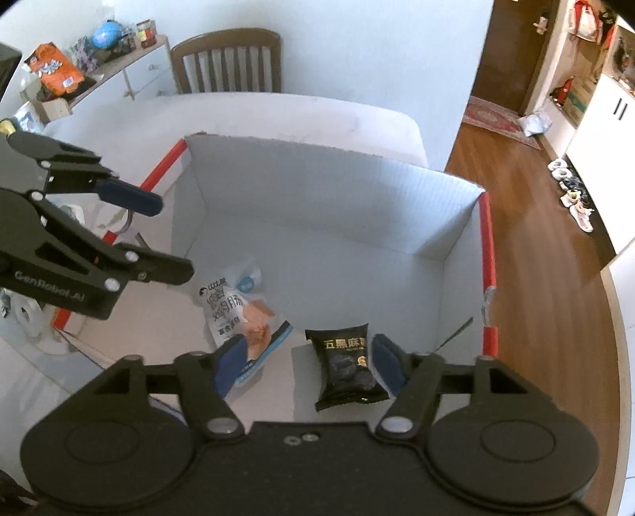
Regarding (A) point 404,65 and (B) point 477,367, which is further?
(A) point 404,65

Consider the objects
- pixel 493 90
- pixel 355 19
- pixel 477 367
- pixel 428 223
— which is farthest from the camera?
pixel 493 90

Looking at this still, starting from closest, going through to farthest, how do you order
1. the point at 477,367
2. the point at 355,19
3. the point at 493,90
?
the point at 477,367
the point at 355,19
the point at 493,90

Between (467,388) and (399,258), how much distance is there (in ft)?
0.721

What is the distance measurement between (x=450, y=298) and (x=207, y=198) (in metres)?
0.267

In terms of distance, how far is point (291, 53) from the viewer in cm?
76.7

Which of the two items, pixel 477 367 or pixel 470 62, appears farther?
pixel 470 62

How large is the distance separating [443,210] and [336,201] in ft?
0.316

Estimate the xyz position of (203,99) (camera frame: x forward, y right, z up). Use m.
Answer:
(0.469, -0.199, 0.327)

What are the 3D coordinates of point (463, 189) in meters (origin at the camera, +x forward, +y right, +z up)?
(0.208, 0.125, 0.067)

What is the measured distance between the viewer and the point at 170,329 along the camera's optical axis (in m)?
0.260

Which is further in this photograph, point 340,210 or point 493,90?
point 493,90

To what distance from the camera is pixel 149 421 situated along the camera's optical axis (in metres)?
0.052

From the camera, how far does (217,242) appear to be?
30.8cm

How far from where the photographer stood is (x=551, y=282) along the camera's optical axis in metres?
1.061

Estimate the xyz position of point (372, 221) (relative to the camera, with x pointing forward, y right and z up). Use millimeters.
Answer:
(270, 60, 47)

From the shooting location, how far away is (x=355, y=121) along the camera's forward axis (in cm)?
42.4

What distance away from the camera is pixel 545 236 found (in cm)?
119.0

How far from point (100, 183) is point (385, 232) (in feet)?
0.804

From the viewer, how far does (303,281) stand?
0.914ft

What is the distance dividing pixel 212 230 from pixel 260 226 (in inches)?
2.21

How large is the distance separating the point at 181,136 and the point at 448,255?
1.359 ft

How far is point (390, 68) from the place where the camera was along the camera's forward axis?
0.750 meters
